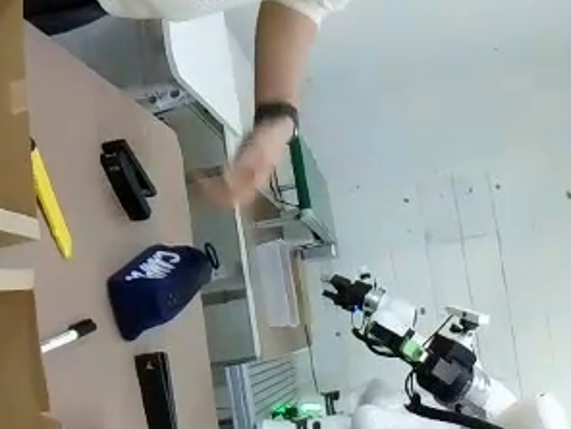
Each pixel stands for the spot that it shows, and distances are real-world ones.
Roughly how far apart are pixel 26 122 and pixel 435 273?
9.841 feet

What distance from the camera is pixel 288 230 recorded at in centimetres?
236.1

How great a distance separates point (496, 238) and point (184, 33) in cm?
221.0

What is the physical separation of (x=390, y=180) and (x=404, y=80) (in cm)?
53.8

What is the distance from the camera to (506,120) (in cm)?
340.8

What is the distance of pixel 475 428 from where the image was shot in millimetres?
1087

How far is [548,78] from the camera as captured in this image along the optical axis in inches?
133.68

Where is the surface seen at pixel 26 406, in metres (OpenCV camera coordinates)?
(-0.198, 0.145, 0.494)

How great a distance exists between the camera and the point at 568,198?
3262 millimetres

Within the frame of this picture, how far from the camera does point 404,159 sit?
3.500 metres

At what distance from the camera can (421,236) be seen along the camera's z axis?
11.182ft

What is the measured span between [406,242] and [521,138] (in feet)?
2.597

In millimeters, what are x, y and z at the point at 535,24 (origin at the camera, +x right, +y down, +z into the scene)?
(1208, -929, 3165)

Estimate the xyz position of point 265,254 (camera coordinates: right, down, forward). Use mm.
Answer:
(-61, 119, 2118)

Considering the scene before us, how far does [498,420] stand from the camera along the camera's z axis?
1.075 metres

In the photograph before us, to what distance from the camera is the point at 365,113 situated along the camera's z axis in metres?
3.590

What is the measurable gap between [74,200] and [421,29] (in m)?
2.752

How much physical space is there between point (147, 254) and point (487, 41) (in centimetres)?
284.1
